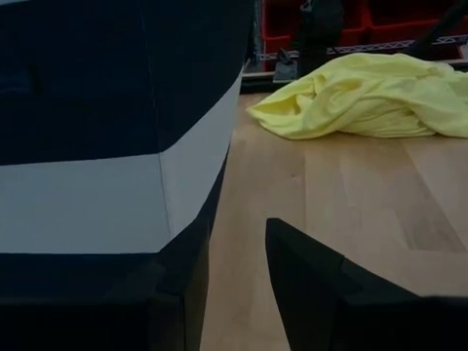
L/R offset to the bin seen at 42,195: left 100 millimetres
